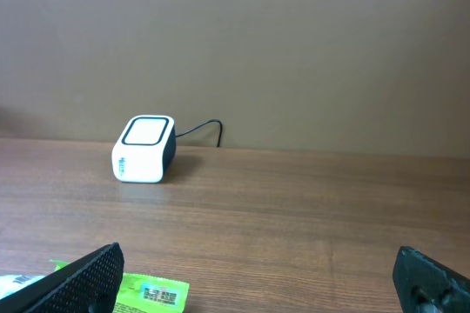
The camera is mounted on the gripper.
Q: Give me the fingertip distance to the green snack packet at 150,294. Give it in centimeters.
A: 22.3
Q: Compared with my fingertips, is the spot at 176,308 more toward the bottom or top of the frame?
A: bottom
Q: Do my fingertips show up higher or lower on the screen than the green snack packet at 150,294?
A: higher
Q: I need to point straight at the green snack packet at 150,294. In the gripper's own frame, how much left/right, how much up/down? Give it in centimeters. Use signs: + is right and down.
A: -10.4, 16.0
